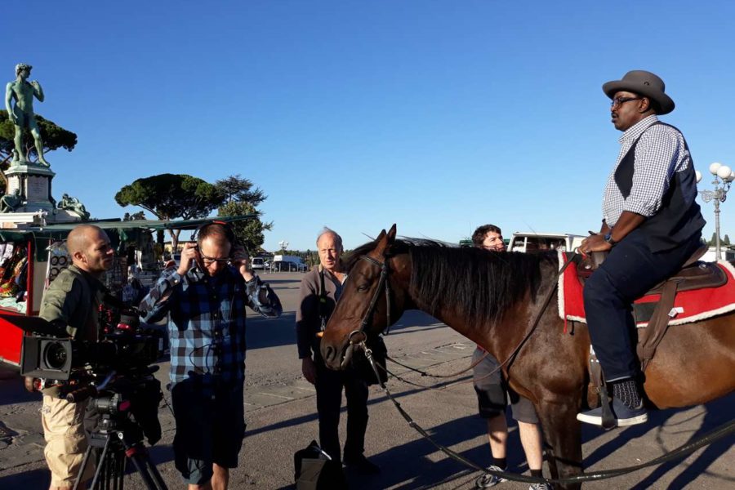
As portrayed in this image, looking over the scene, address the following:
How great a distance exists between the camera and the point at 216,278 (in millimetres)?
3414

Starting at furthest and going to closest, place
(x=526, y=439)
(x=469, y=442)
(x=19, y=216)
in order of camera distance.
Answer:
(x=19, y=216), (x=469, y=442), (x=526, y=439)

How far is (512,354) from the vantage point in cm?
308

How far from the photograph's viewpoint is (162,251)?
1072 inches

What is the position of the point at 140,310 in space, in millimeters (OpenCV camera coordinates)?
(-1369, 396, 3180)

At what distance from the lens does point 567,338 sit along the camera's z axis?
2.93 meters

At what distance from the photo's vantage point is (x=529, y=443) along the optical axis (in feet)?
13.3

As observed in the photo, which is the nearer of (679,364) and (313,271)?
(679,364)

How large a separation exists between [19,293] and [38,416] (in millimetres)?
3777

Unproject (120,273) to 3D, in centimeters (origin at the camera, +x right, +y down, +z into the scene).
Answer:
(-461, 54, 987)

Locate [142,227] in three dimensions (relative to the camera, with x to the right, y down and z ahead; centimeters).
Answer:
(-464, -36, 1089)

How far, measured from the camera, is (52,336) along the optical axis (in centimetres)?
258

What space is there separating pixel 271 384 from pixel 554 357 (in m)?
5.37

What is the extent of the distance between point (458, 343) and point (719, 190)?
10573 mm

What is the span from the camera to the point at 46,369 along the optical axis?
2.46m

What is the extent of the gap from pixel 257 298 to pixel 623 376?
2219 millimetres

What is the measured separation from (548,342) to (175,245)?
1033 inches

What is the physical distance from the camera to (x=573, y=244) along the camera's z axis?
64.7ft

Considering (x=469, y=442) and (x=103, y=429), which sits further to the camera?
(x=469, y=442)

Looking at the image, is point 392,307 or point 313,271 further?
point 313,271

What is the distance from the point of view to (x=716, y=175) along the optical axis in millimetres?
15789

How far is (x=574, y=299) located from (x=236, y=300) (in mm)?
2086

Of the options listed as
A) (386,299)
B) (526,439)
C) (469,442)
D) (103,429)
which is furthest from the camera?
(469,442)
